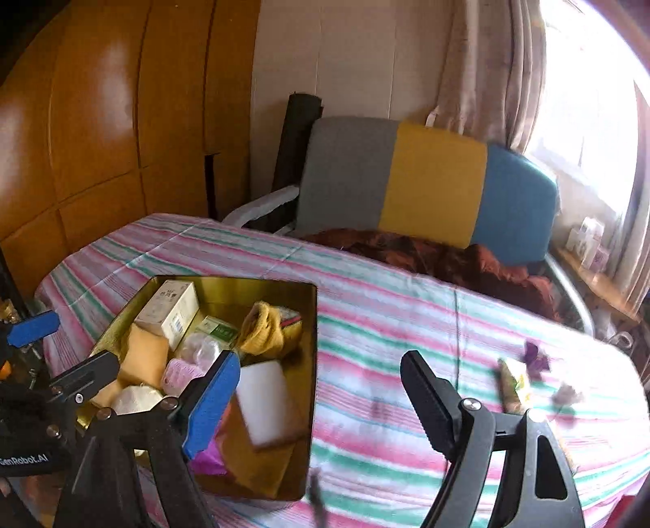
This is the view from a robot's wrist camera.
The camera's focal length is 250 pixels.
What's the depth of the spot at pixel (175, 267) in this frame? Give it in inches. It's 18 in away.
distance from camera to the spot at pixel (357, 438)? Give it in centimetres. Close to 22 cm.
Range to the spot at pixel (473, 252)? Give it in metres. The depth is 0.71 m.
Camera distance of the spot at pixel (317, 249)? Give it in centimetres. Maybe 55 cm.
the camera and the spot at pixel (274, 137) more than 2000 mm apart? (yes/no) no
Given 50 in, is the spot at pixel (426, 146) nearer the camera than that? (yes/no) yes
